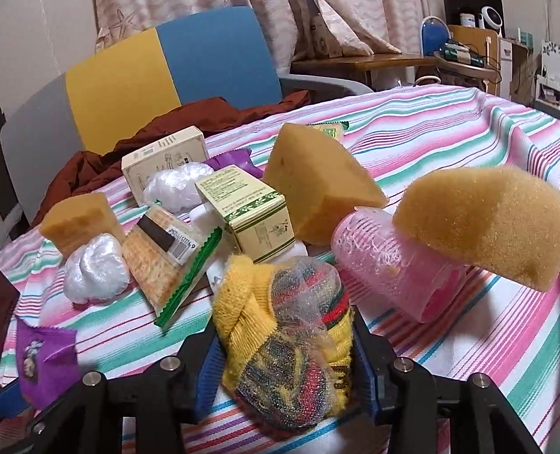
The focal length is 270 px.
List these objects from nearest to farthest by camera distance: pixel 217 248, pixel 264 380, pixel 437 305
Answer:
pixel 264 380 → pixel 437 305 → pixel 217 248

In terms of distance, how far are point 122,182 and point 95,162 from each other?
0.252 metres

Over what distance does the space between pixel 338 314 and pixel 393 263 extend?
0.042m

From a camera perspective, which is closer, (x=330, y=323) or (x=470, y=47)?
(x=330, y=323)

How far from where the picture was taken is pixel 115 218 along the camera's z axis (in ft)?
0.695

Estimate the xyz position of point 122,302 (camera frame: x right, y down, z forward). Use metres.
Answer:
(-0.110, 0.051, 0.162)

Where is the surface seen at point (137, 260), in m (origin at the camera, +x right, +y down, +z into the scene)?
(-0.093, 0.021, 0.161)

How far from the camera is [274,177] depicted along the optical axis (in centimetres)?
17.6

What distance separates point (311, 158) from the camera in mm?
155

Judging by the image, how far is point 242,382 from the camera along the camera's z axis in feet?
0.257

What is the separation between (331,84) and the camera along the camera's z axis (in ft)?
2.235

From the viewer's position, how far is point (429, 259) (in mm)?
99

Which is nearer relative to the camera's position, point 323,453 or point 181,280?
point 323,453

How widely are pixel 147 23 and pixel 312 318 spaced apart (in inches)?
49.47

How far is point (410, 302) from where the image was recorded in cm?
10.3

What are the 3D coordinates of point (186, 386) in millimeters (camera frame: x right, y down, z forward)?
(-27, 46, 66)

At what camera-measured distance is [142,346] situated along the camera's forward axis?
0.131 m

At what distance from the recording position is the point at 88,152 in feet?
1.710

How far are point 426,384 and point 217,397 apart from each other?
0.087 m

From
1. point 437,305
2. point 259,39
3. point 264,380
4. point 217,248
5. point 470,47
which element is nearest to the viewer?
point 264,380

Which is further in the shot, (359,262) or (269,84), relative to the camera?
(269,84)

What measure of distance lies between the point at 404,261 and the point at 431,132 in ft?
0.867

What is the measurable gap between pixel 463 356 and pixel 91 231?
10.34 inches
